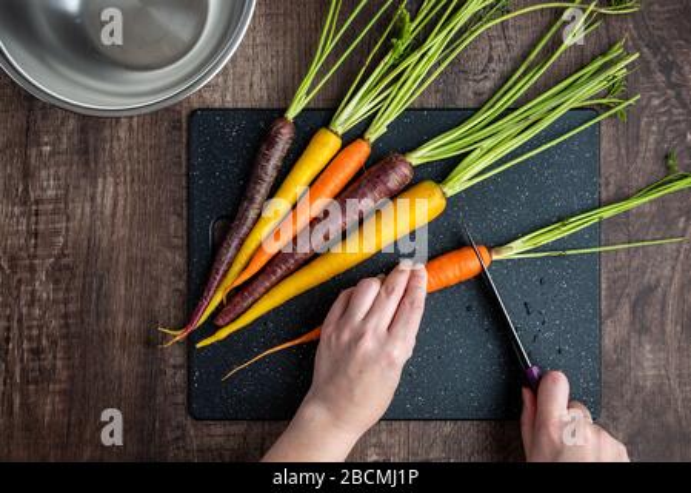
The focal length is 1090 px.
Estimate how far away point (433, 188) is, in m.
0.935
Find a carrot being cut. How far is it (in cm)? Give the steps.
Pixel: (524, 250)
Opposite edges: (223, 379), (690, 185)
Size in pixels = sqrt((690 - 223)**2 + (379 - 185)**2) = 506 px
Actual size ~ 43.6 cm
Depth = focal length * actual size / size in pixels = 1090 * 43.6 / 506 = 93.9 cm
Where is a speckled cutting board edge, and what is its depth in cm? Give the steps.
Pixel: (453, 316)
Opposite edges: (188, 276), (597, 279)
Size in pixels = sqrt((597 - 188)**2 + (279 - 276)**2) = 409 px
Actual size ~ 36.2 cm
Depth = focal length * actual size / size in pixels = 1090 * 36.2 / 409 = 96.5 cm
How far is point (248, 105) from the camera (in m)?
0.968
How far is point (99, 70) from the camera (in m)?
0.929
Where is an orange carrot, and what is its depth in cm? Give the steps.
Pixel: (436, 282)
Opposite edges: (223, 378), (488, 251)
Size in pixels = sqrt((488 - 223)**2 + (378 - 251)**2) = 294 px
Actual size ~ 25.3 cm
Depth = focal length * actual size / size in pixels = 1090 * 25.3 / 294 = 93.8 cm
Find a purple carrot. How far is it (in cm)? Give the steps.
Pixel: (330, 227)
Opposite edges: (214, 322), (407, 160)
Size in pixels = sqrt((407 - 214)**2 + (322 - 160)**2) = 252 px
Actual size ~ 21.8 cm
Depth = focal length * actual size / size in pixels = 1090 * 21.8 / 252 = 94.3 cm
